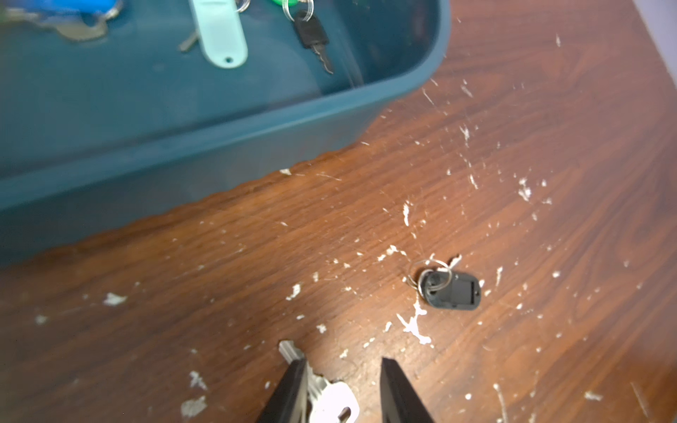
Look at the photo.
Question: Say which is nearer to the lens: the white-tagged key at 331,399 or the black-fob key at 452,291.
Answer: The white-tagged key

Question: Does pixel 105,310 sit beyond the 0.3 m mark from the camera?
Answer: No

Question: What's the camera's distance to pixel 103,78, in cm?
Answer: About 11.7 cm

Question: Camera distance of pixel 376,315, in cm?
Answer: About 14.2 cm

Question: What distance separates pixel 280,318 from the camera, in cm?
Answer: About 12.5 cm

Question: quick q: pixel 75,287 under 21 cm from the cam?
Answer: Yes

